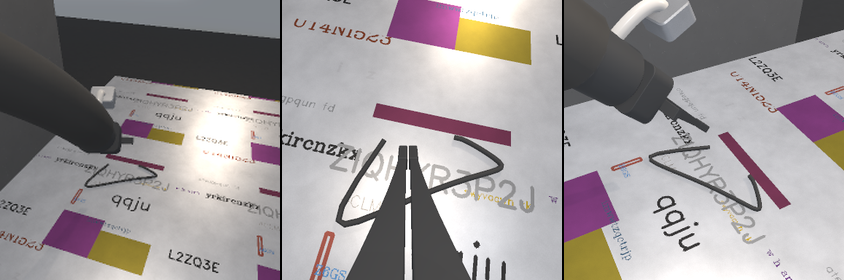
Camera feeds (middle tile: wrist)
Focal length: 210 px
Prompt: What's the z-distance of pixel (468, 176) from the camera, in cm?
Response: Approximately 22.2 centimeters.

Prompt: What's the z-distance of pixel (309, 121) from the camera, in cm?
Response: Approximately 22.4 centimeters.

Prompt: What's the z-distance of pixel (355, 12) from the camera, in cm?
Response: Approximately 27.9 centimeters.

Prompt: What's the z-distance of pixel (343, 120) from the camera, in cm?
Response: Approximately 22.9 centimeters.

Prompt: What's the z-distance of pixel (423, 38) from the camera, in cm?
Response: Approximately 27.8 centimeters.

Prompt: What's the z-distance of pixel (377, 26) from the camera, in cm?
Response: Approximately 27.6 centimeters.

